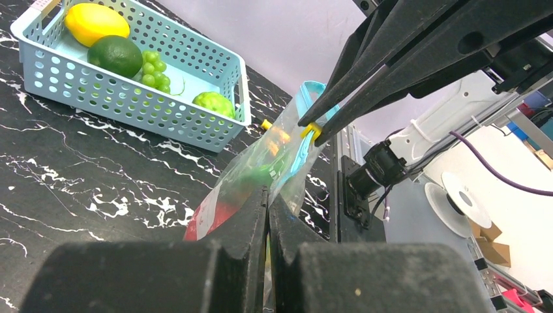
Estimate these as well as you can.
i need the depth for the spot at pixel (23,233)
26.2 cm
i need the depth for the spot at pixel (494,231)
216.2 cm
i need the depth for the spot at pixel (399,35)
12.5 cm
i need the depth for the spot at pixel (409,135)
52.0 cm
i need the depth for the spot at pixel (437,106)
47.7 cm
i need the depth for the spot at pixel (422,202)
84.6 cm
